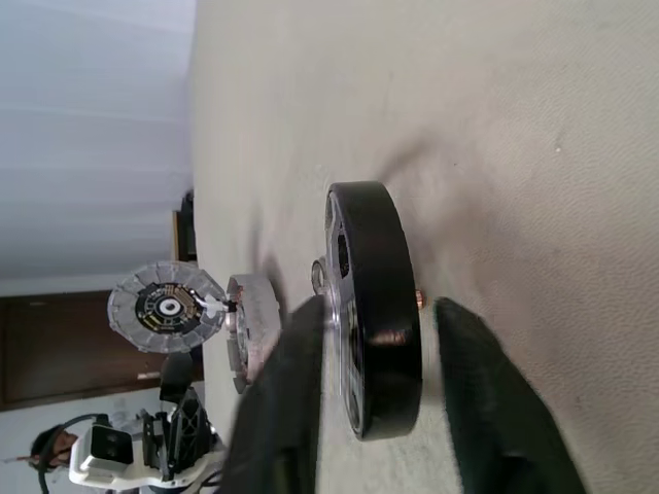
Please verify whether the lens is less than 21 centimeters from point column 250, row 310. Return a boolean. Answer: false
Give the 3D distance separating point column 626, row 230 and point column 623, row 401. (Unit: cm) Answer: That's roughly 3.3 centimeters.
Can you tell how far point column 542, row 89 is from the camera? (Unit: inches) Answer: About 3.6 inches from the camera.
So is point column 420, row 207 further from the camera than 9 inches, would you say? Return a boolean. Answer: false
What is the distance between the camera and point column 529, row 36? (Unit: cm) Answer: Looks like 9.4 centimeters.
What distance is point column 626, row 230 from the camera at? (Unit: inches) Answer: 3.0 inches.
